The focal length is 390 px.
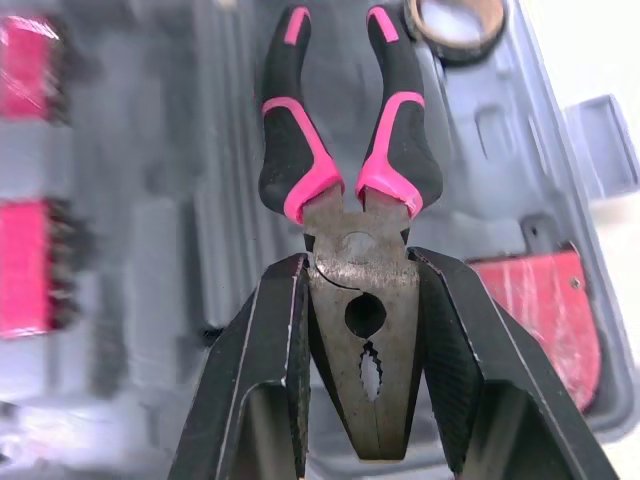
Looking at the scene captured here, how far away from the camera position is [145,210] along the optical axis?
14.1 centimetres

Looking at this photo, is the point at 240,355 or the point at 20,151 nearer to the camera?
the point at 240,355

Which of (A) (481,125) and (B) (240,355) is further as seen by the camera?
(A) (481,125)

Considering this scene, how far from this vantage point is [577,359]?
135 millimetres

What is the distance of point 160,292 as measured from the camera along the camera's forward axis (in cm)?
13.3

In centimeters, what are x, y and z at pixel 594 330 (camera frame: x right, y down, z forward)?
(9.6, 3.2, 13.7)

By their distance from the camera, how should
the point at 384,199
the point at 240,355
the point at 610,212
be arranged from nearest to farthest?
the point at 240,355 < the point at 384,199 < the point at 610,212

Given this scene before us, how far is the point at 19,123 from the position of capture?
13.8 cm

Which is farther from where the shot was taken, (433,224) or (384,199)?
(433,224)

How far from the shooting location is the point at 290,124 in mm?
108

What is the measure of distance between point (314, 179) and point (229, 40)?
0.298 feet

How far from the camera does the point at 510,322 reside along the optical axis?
0.064 meters

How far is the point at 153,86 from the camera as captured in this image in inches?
6.04

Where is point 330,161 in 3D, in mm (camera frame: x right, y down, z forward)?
(2, -20, 100)

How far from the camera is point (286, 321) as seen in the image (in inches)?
2.60

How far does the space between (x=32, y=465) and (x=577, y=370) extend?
0.610ft

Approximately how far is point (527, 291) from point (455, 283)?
0.083 metres

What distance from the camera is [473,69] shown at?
157mm

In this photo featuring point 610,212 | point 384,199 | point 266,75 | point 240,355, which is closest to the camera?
point 240,355

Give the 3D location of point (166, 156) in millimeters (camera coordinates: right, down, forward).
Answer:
(-58, -32, 146)

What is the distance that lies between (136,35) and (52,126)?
50 millimetres

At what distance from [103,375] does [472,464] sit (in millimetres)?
119
